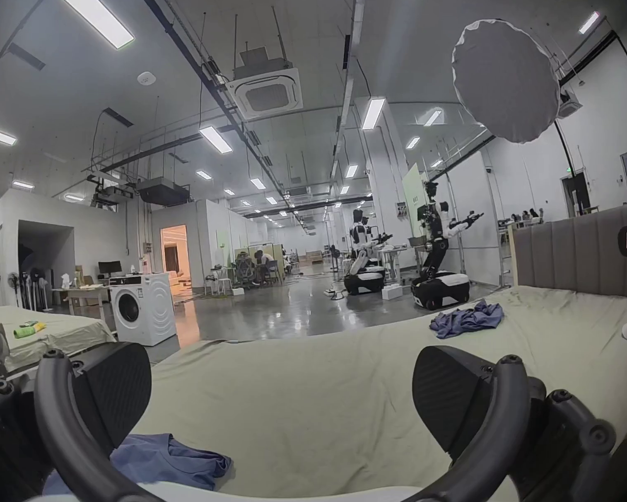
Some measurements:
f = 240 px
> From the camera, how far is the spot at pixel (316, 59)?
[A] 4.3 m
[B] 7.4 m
A
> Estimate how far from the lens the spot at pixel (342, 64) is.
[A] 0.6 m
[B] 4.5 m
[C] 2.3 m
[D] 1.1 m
B
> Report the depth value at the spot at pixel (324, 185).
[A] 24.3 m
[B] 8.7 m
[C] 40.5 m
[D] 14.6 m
B
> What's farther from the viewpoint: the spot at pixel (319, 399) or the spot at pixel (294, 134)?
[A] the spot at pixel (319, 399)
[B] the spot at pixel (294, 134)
B
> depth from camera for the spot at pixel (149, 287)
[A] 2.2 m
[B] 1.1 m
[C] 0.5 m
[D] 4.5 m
A
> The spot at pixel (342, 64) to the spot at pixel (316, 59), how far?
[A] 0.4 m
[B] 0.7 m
B
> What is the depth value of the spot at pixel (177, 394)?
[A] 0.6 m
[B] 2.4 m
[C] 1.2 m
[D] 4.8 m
A
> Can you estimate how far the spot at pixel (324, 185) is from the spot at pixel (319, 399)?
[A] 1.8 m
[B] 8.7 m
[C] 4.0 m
B
